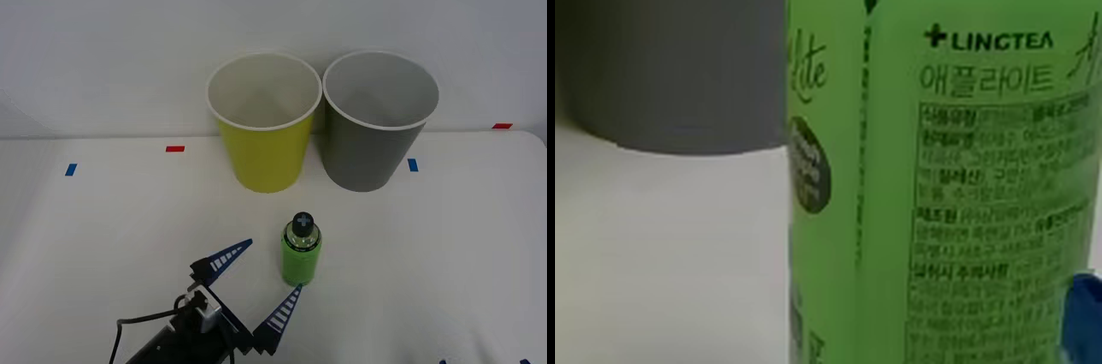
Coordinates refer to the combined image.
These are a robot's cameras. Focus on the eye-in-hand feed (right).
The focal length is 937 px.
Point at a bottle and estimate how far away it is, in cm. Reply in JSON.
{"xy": [955, 196], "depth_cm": 16.7}
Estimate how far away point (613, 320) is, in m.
0.326
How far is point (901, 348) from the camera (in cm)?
18.1
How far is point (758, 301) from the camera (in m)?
0.334
